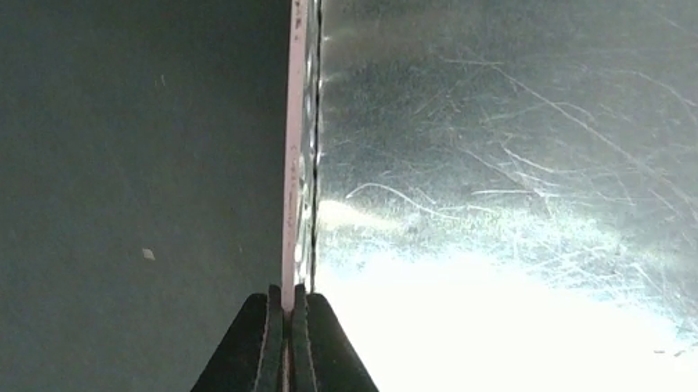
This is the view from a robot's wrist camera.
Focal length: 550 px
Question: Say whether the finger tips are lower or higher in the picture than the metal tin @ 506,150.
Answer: The finger tips are lower in the picture.

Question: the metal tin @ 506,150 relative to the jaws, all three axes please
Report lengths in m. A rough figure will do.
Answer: 0.05 m right, 0.02 m up and 0.03 m forward in the hand's frame.

